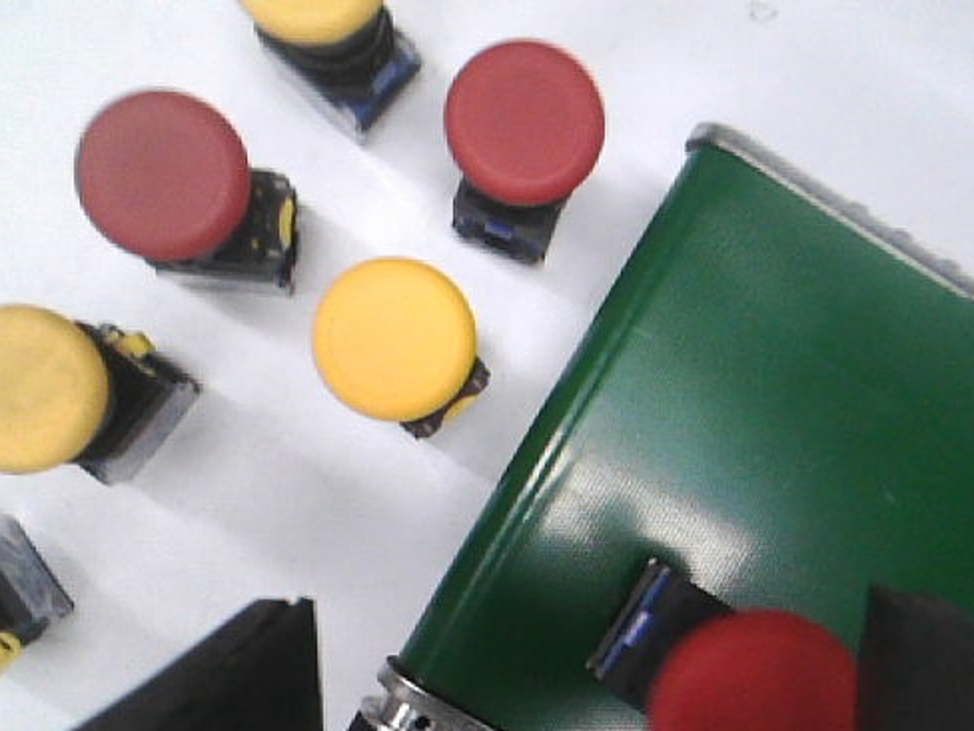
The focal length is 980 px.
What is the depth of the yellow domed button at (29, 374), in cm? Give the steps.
Physical span: about 3.8 cm
Endpoints: (29, 306), (29, 472)
Span in the image = 472 - 306 = 166 px
Distance from the camera = focal length * physical span / span in the image = 980 * 3.8 / 166 = 22.4 cm
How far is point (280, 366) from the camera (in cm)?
30.0
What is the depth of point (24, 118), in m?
0.293
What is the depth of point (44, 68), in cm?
29.4
